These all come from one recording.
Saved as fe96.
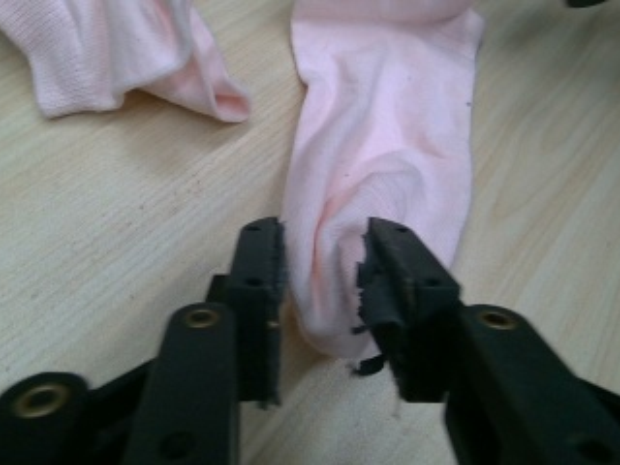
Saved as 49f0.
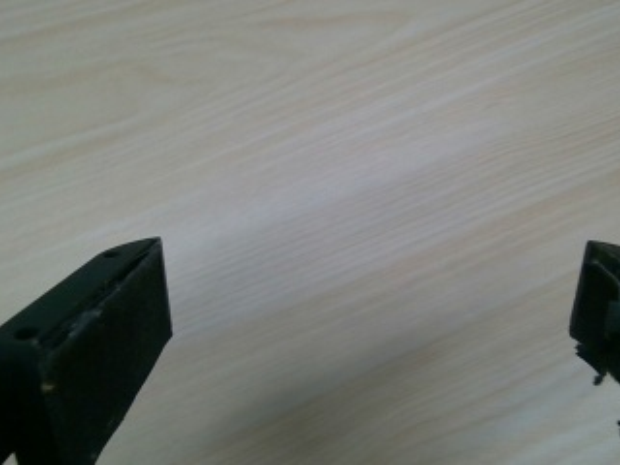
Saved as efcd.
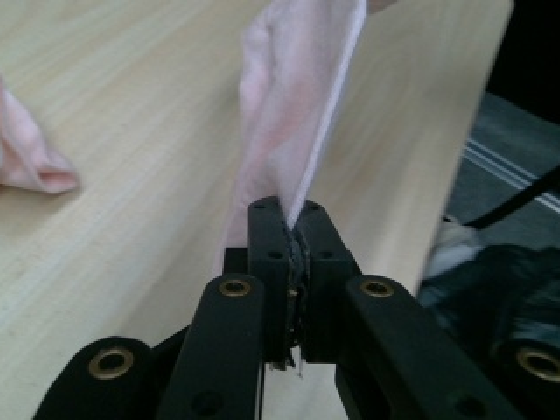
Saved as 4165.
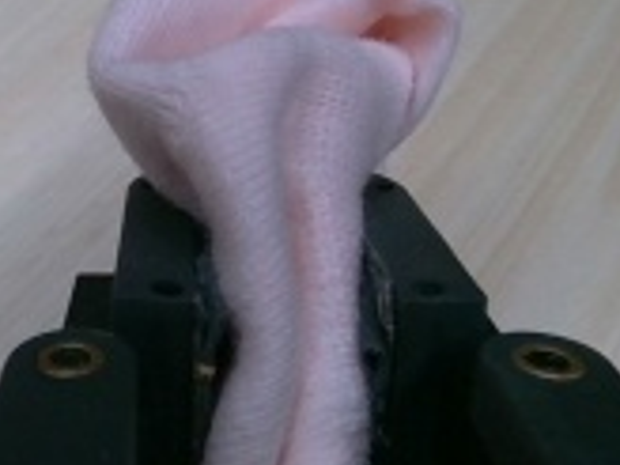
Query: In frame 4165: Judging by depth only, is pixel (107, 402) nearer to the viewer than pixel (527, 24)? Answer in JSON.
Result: {"answer": true}
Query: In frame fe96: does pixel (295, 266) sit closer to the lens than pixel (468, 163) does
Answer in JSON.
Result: {"answer": true}
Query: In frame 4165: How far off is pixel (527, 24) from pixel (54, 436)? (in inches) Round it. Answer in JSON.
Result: {"answer_in": 7}
